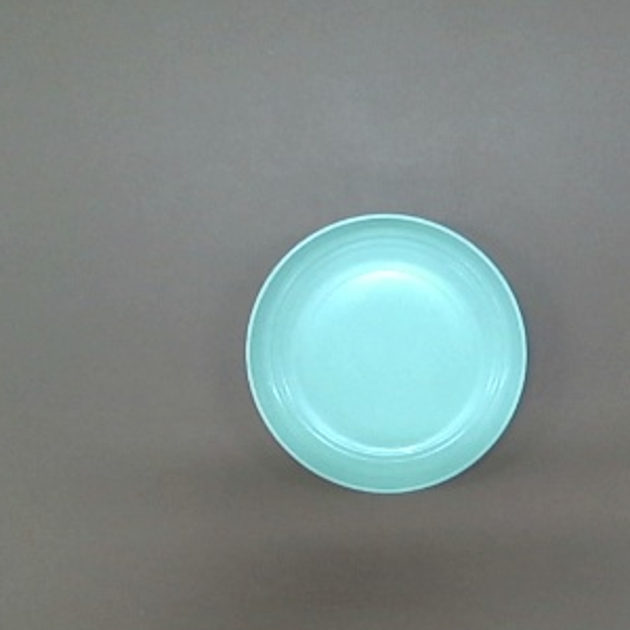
width (the green plate seen at (385,334)) (centimeters): 20
lens-to-green plate seen at (385,334) distance (centimeters): 59
